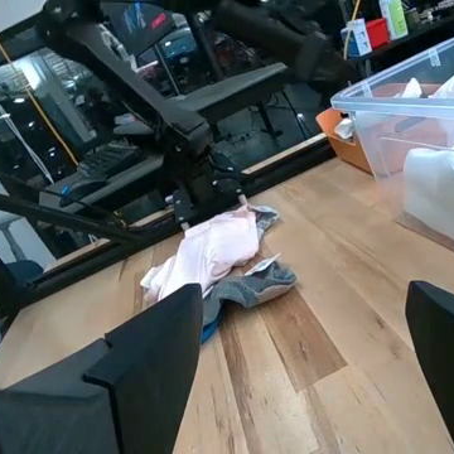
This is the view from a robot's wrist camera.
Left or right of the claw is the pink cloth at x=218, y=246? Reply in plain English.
Looks like left.
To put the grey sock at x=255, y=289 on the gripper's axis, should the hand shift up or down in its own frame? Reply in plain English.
To aim directly at the grey sock at x=255, y=289, the end effector must shift, in its own frame, down.
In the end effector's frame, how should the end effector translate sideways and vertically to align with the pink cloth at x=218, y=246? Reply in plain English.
Go 7.9 cm to the left and 14.6 cm down.
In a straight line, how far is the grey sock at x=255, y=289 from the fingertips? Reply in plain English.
About 30.8 cm straight-line.
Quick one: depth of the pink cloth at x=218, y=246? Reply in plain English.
About 50.9 cm.
